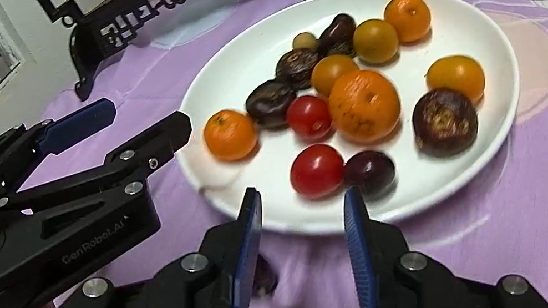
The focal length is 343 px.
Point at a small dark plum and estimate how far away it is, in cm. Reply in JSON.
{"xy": [370, 174], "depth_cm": 17.4}
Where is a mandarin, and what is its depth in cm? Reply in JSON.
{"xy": [231, 134], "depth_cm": 22.9}
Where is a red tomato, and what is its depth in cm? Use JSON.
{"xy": [317, 171], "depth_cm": 18.5}
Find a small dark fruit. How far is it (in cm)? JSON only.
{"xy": [267, 277], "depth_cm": 16.4}
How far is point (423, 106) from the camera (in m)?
0.192
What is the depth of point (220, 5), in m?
0.501
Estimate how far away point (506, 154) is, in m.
0.185
